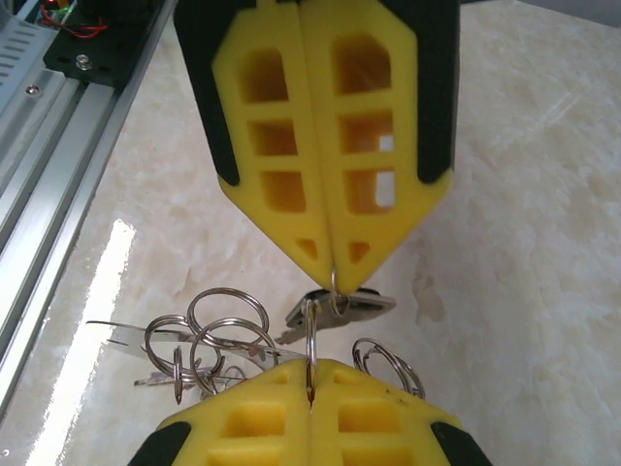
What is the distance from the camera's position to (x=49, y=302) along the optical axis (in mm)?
255

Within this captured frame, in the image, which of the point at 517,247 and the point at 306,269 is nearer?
the point at 306,269

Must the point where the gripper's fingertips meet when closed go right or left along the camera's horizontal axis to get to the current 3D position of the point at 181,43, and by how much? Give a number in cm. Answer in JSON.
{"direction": "left", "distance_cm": 2.6}

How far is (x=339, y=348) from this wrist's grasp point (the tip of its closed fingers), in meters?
0.196

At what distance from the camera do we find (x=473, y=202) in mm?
378

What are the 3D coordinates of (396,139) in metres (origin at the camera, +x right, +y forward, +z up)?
(0.016, 0.069, 0.018)

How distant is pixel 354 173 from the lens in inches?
3.06

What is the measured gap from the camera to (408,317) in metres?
0.306

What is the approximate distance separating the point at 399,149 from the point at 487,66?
51.3 cm

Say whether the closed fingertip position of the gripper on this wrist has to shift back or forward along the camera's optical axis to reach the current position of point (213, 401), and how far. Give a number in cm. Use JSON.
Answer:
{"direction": "back", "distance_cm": 2.1}

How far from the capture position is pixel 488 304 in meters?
0.327

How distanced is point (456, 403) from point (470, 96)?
1.141 feet

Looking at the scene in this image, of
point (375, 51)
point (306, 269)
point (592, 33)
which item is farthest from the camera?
point (592, 33)

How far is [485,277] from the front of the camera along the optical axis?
34.0 centimetres

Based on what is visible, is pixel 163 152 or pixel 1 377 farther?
pixel 163 152

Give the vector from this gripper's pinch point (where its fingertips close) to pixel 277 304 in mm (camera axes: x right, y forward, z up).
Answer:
(-26, 195, -15)

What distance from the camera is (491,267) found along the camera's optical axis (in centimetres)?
34.6

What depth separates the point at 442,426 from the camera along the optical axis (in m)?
0.063

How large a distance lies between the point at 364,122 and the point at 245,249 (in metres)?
0.239

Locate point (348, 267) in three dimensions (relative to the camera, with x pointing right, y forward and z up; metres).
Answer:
(0.009, 0.087, -0.007)

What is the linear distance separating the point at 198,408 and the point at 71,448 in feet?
0.704

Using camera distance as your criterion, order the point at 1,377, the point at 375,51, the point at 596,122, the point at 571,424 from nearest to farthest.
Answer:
the point at 375,51, the point at 1,377, the point at 571,424, the point at 596,122

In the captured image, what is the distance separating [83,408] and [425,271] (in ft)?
0.880

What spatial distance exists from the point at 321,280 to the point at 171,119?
0.307m

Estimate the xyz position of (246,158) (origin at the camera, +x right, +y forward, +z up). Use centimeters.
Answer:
(-1.4, 8.1, 1.7)

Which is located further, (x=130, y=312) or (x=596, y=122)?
(x=596, y=122)

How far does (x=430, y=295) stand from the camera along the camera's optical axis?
319mm
